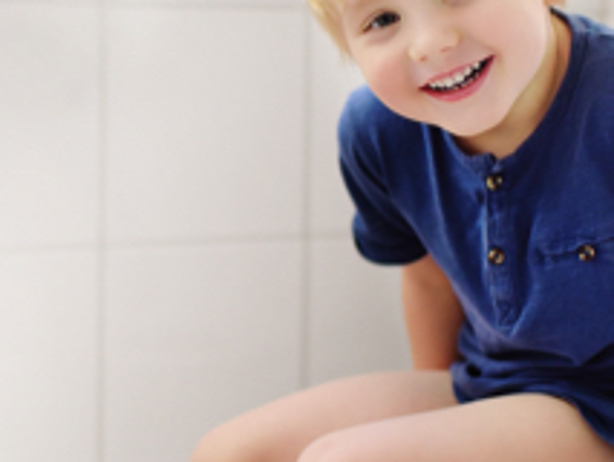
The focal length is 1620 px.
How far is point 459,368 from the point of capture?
3.93 ft

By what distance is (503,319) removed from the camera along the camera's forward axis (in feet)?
3.65

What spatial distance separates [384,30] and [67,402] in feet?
1.60

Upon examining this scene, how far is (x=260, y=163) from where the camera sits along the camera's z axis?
1.43 metres

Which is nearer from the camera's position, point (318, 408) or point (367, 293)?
point (318, 408)

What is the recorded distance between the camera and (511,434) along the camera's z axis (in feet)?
3.34

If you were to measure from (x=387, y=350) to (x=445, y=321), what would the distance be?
0.24 meters

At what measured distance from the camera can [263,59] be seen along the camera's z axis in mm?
1424

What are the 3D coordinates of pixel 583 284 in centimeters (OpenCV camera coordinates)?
(18, 3, 106)

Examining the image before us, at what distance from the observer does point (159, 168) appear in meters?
1.38

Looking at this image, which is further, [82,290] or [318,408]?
[82,290]

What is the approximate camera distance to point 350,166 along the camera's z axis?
122 centimetres

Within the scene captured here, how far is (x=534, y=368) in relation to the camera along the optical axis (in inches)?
43.7

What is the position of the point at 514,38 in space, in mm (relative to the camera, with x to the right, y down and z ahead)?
(126, -117, 1022)

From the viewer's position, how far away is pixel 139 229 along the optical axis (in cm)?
138

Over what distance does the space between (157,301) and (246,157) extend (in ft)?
0.49

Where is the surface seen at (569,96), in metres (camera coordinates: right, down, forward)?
(0.17, -0.09, 1.08)

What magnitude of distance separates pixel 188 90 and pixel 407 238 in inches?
10.3

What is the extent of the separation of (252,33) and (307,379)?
313 mm

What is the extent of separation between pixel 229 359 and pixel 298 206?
5.9 inches
